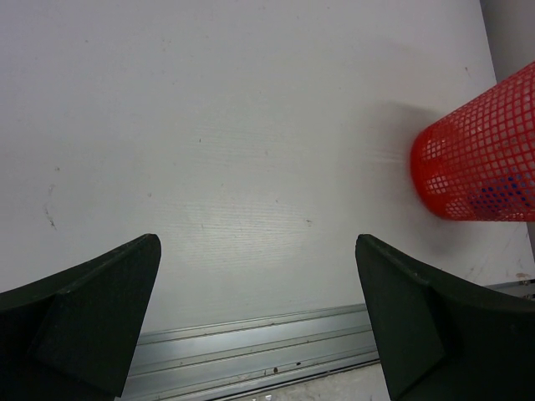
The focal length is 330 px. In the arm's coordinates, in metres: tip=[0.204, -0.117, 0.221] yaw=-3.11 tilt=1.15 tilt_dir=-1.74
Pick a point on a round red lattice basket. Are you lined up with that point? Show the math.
Round red lattice basket: at (472, 160)
Going straight down, the gripper lands at: (178, 263)
Gap right in the picture ~ 0.356 m
Gap up in the picture ~ 0.134 m
Picture right, in the arm's axes = (cos(yaw), sin(yaw)) = (cos(-3.11), sin(-3.11)) = (-1.000, -0.032)
Picture up, in the arm's axes = (-sin(yaw), cos(yaw)) = (0.032, -1.000)
Move = gap right * picture right + gap up * picture up = 0.356 * (-1.000, -0.032) + 0.134 * (0.032, -1.000) = (-0.352, -0.145) m
Target = tip + move = (0.204, -0.117) + (-0.352, -0.145) = (-0.148, -0.262) m
Length of the move = sqrt((-0.352)**2 + (-0.145)**2) = 0.381 m
Lined up (within 0.02 m)? 0.381 >= 0.02, so no
